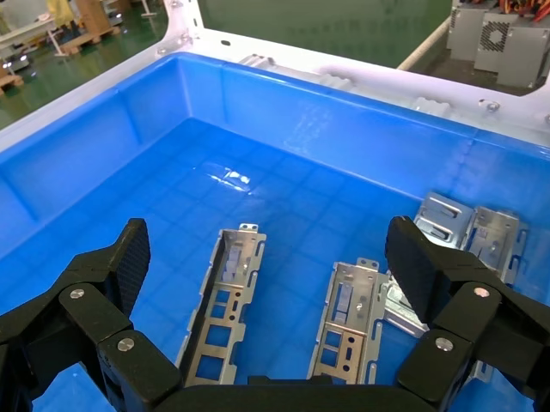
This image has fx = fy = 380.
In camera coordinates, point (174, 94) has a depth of 0.40 m.
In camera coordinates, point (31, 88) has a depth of 3.25 m.
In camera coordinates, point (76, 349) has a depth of 0.10 m.
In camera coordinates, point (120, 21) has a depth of 4.19 m.
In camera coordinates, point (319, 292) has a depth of 0.27 m.
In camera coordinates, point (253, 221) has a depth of 0.32 m.
